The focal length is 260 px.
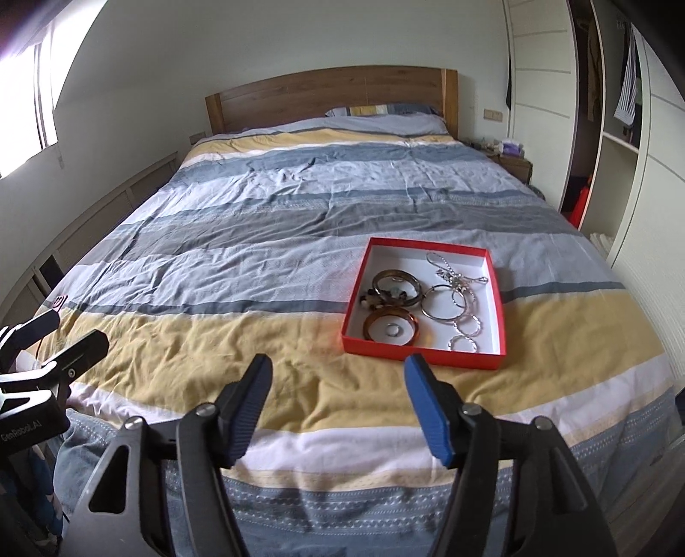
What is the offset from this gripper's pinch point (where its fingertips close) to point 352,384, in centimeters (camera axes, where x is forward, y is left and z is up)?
(16.6, -1.5, -7.6)

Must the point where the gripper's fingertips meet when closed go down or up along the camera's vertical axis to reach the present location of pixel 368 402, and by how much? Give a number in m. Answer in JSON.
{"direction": "down", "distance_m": 0.090}

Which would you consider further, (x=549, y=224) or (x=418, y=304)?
(x=549, y=224)

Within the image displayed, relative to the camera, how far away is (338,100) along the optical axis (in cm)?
149.9

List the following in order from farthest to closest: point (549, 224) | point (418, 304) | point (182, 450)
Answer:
point (549, 224) → point (418, 304) → point (182, 450)

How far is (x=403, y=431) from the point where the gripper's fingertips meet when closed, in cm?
16.3

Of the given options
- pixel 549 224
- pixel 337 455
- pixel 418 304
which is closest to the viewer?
pixel 337 455

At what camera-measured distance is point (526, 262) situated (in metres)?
0.40

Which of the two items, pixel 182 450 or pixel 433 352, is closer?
pixel 182 450

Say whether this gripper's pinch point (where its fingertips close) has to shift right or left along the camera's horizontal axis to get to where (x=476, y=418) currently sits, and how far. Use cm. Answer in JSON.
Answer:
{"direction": "right", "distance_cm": 4.1}

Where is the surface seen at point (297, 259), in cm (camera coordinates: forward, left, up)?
(48.4, 7.8, 5.4)

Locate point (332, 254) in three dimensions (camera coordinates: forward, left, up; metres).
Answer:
(0.485, 0.012, 0.063)

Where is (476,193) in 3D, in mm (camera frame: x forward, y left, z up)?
(674, -410, 285)

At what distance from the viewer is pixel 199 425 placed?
64 millimetres

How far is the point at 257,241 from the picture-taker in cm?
54.3

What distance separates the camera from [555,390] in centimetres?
23.1

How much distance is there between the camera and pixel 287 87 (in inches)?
56.63

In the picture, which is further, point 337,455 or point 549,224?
point 549,224

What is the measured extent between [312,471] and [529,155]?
211.5 cm

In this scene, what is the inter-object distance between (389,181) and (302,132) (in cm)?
91.5

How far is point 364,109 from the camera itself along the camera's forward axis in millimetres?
1481

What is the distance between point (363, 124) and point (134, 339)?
1.57m

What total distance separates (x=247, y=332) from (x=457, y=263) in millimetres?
357

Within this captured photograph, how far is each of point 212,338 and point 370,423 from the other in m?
0.25

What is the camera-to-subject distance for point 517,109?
51.05 inches

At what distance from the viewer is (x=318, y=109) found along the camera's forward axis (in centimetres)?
154.2

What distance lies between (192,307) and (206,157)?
4.237ft
